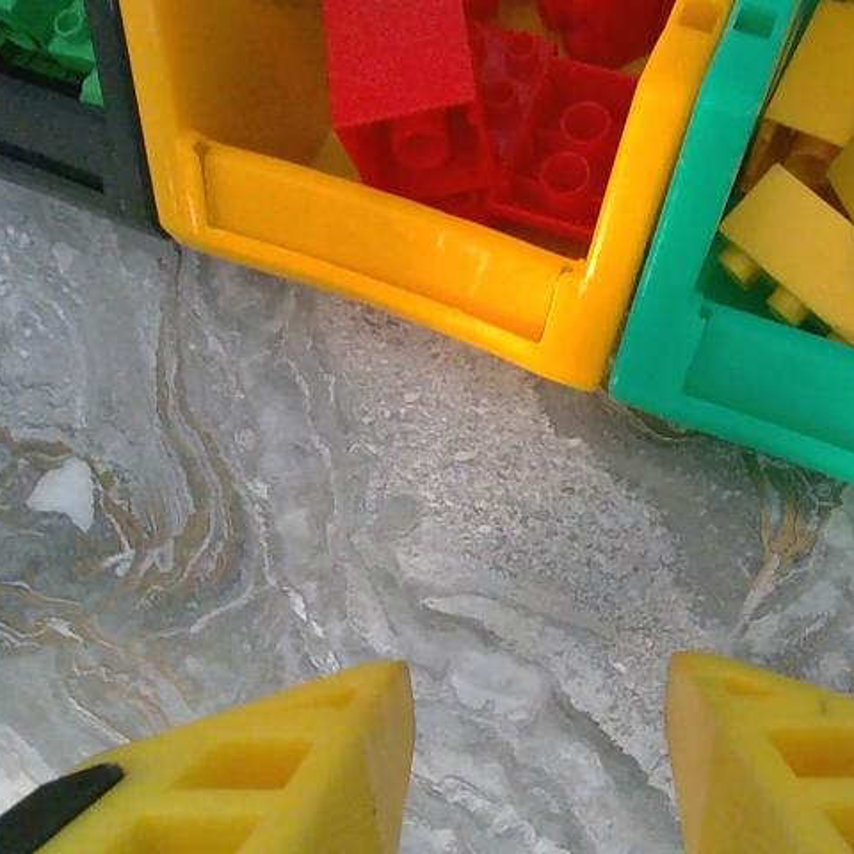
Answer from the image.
1. how far to strafe and how far to raise or lower to aim at the red lego at (559, 164)
I need it in centimeters. Round it.
1 to the right, 6 up
2. what's the forward distance to the red lego at (559, 164) from the fingertips along the tool axis
I need it in centimeters. Round it. Digits only.
12
